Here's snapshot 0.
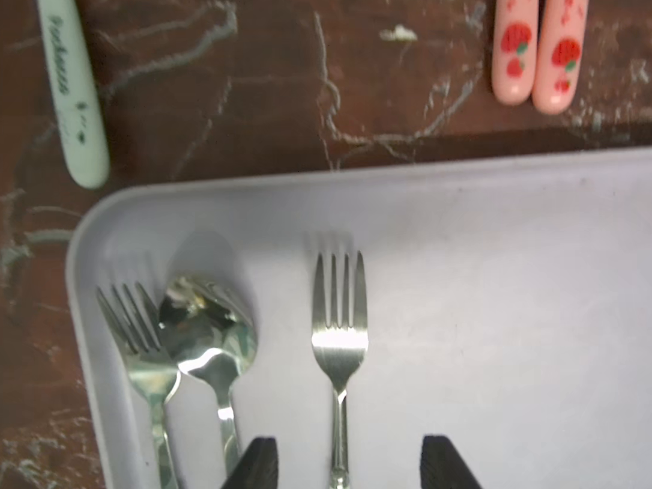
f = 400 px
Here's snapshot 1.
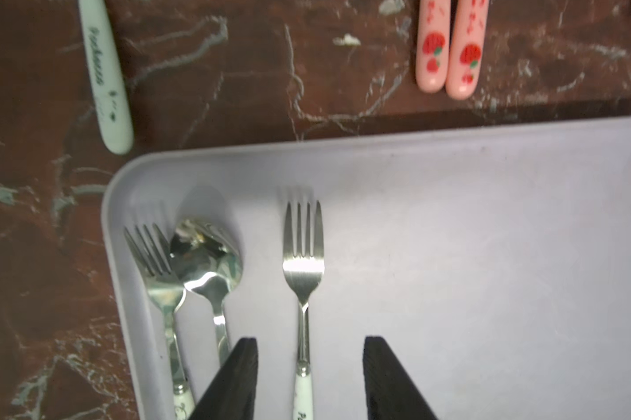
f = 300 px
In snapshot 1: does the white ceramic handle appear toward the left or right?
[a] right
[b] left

b

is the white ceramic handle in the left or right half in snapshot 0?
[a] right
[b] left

b

